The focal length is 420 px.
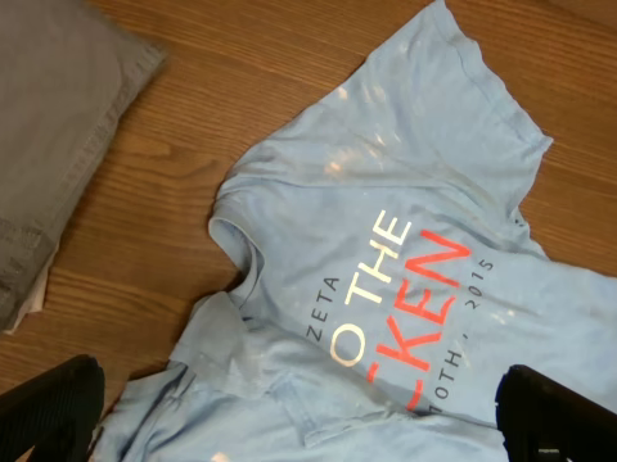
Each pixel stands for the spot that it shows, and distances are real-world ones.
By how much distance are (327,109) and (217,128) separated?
0.10 metres

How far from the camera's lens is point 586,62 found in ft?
1.41

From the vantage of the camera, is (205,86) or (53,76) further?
(205,86)

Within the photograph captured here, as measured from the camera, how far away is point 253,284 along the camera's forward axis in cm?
35.8

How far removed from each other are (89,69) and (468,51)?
0.33 metres

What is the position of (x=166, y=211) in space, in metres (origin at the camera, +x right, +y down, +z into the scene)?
(-0.118, -0.016, 0.346)

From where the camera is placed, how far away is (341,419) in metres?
0.37

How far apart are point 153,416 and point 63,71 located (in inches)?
10.54

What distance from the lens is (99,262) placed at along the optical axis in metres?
0.34

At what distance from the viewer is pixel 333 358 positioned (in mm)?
372

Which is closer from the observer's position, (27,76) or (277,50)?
(27,76)

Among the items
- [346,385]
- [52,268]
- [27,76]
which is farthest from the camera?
[346,385]

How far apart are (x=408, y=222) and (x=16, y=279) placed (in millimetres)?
308

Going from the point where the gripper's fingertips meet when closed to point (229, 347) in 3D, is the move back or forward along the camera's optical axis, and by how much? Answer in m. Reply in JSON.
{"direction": "forward", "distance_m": 0.245}

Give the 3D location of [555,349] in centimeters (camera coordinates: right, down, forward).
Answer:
(25.1, 12.1, 42.3)

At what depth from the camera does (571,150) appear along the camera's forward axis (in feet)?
1.40

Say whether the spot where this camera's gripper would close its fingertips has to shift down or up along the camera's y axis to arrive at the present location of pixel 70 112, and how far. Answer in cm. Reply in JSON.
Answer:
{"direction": "up", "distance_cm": 11.1}

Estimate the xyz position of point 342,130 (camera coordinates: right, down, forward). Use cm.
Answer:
(3.0, -9.0, 37.5)

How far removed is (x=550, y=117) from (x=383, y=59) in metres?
0.18

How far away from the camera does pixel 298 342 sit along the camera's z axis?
0.36m

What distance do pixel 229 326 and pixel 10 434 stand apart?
0.924 feet

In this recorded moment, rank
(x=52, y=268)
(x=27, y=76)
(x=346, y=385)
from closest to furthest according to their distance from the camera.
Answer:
(x=27, y=76) → (x=52, y=268) → (x=346, y=385)

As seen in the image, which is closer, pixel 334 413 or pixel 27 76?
pixel 27 76

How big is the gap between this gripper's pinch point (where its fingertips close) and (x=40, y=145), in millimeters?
254

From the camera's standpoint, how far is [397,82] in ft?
1.26

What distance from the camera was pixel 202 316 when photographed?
344 millimetres

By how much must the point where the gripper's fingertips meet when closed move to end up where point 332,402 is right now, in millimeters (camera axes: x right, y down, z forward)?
(23, 116, 269)
